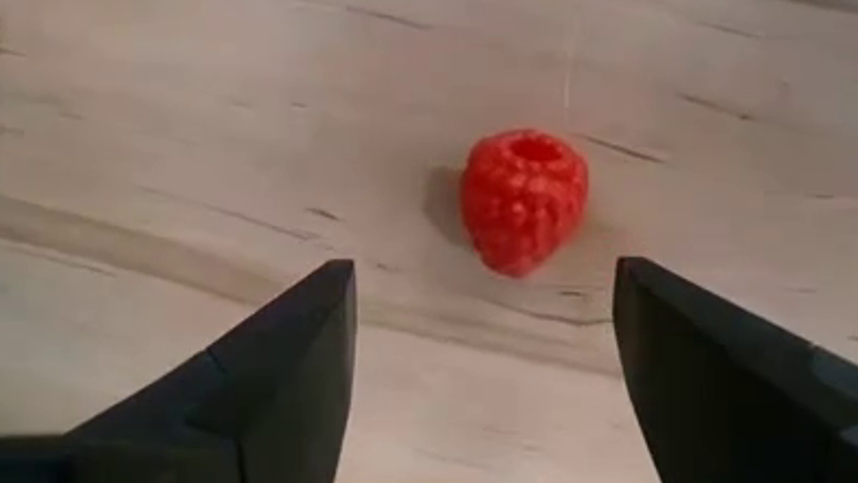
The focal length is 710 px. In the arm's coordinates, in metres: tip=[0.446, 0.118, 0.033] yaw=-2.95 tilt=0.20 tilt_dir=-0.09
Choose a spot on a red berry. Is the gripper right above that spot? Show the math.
Red berry: pixel (527, 174)
Where the gripper would land: (505, 243)
Error right in the image ≈ 0.003 m
Error up in the image ≈ 0.013 m
Image right, in the arm's axes = (cos(yaw), sin(yaw)) = (cos(-2.95), sin(-2.95)) = (-0.982, -0.190)
Image up, in the arm's axes = (-sin(yaw), cos(yaw)) = (0.190, -0.982)
Move = error right × image right + error up × image up = 0.003 × (-0.982, -0.190) + 0.013 × (0.190, -0.982) = (0.000, -0.013) m
New position = tip + move = (0.446, 0.118) + (0.000, -0.013) = (0.446, 0.105) m
Length of the move = √(0.000² + (-0.013)²) = 0.013 m
Lined up (within 0.02 m)? 0.013 < 0.02, so yes
